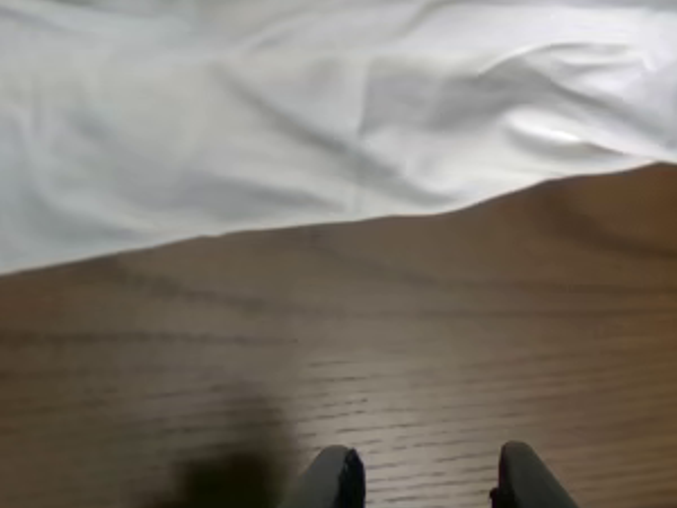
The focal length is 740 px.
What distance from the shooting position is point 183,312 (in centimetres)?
30.1

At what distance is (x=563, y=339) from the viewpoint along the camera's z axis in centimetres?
31.8

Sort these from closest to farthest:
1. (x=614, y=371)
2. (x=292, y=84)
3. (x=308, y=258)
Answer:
(x=292, y=84)
(x=308, y=258)
(x=614, y=371)

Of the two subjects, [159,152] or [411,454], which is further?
[411,454]

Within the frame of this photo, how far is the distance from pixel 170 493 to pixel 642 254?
226 mm

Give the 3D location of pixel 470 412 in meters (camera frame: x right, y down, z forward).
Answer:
(0.059, 0.069, 0.322)

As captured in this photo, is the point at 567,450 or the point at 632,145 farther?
the point at 567,450

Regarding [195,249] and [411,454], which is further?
[411,454]

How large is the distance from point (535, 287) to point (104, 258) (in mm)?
176

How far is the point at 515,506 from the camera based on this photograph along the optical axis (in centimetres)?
7.9

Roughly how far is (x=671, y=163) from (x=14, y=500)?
0.307m

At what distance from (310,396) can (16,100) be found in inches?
6.27

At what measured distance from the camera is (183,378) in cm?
30.8

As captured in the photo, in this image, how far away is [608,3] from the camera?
0.264 metres

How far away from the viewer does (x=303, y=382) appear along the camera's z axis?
312mm

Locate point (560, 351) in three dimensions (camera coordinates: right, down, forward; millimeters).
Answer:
(99, 43, 319)

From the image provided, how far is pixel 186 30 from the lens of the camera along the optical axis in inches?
9.83

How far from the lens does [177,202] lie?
0.283 metres

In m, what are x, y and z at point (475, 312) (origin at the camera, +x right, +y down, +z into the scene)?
(0.059, 0.025, 0.312)

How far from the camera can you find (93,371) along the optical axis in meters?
0.304

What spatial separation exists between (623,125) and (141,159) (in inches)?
7.42

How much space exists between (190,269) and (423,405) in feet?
0.374

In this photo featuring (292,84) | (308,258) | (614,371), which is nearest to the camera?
(292,84)
